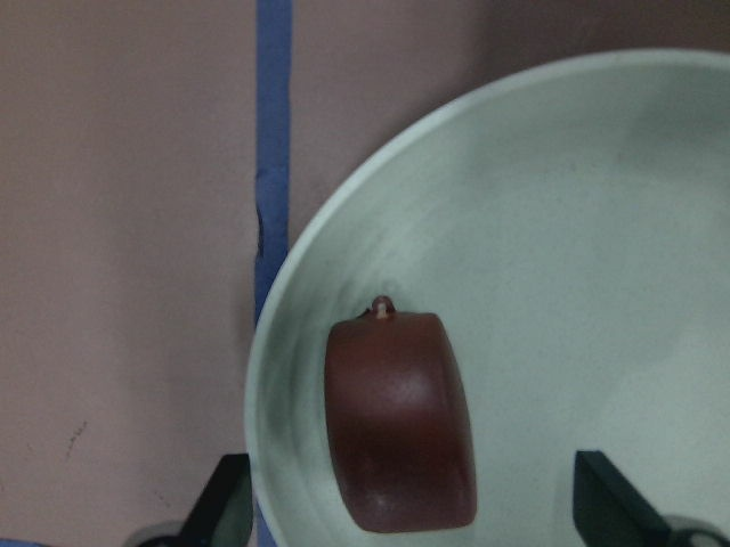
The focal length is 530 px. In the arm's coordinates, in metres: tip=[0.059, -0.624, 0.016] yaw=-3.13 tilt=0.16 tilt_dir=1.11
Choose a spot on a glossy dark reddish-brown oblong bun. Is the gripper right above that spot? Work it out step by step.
Glossy dark reddish-brown oblong bun: at (399, 432)
Going straight down, the gripper lands at: (408, 464)
Offset right in the image ≈ -0.003 m
Offset up in the image ≈ 0.026 m
Image right, in the arm's axes = (cos(yaw), sin(yaw)) = (cos(-3.13), sin(-3.13)) = (-1.000, -0.012)
Image up, in the arm's axes = (-sin(yaw), cos(yaw)) = (0.012, -1.000)
Move = offset right × image right + offset up × image up = -0.003 × (-1.000, -0.012) + 0.026 × (0.012, -1.000) = (0.003, -0.026) m
Goal = tip + move = (0.059, -0.624) + (0.003, -0.026) = (0.062, -0.650) m
Distance to move = √(0.003² + (-0.026)²) = 0.026 m
Lined up (within 0.02 m)? 0.026 ≥ 0.02, so no
